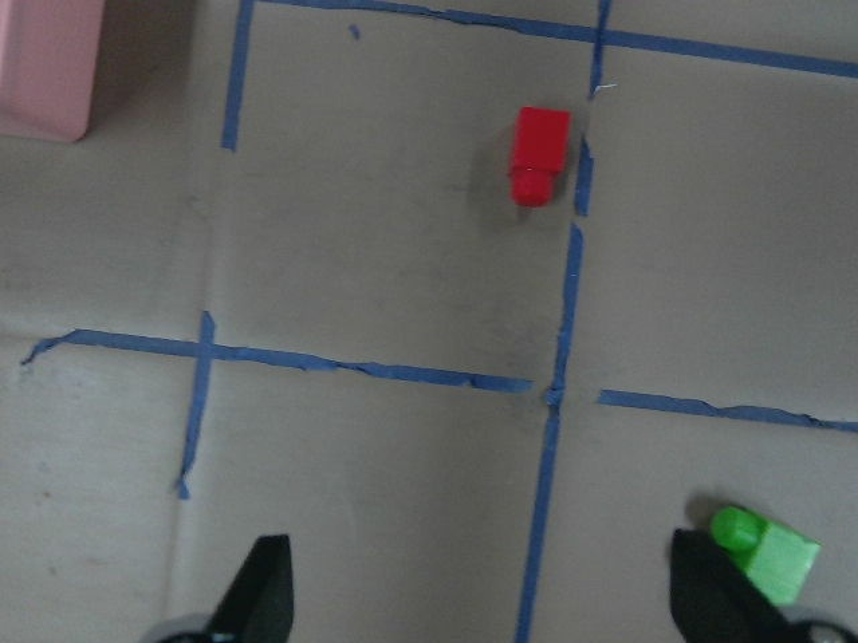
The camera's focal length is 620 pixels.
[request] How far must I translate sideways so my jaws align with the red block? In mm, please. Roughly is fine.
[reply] 55 to the right
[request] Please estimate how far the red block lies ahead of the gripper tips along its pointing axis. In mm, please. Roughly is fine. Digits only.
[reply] 244
